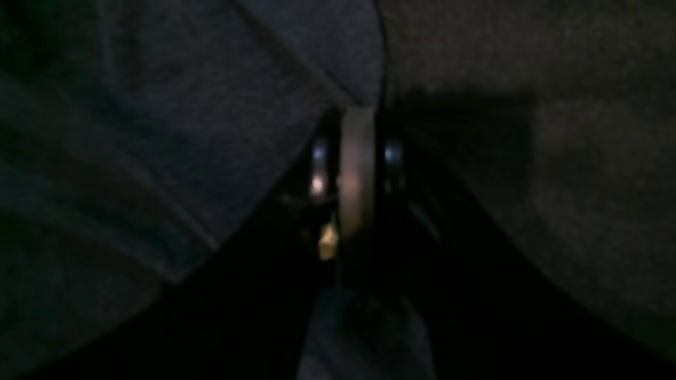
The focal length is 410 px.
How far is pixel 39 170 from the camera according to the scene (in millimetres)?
149

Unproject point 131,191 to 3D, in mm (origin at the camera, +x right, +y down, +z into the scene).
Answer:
(-69, 0, 145)

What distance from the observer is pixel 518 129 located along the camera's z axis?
0.12 metres

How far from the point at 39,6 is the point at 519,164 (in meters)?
0.16

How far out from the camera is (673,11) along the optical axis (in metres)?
0.10

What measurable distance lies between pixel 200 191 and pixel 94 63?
0.170 feet

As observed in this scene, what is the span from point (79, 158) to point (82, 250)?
3.4 cm

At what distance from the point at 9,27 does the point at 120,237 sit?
0.07m

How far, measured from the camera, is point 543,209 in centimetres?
12.1

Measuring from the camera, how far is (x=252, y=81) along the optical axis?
0.13m

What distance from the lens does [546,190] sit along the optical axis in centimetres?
12.0

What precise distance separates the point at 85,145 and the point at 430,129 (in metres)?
0.11

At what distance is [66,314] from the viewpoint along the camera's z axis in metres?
0.17

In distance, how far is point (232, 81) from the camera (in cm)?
12.8

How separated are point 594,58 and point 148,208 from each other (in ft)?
0.48

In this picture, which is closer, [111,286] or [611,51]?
[611,51]

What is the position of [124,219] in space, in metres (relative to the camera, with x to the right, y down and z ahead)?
(-0.073, 0.010, 0.148)

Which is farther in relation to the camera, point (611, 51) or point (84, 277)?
point (84, 277)

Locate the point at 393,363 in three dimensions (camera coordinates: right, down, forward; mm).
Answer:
(18, 55, 133)

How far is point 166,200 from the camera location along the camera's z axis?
0.14 m

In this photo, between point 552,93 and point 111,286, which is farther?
point 111,286
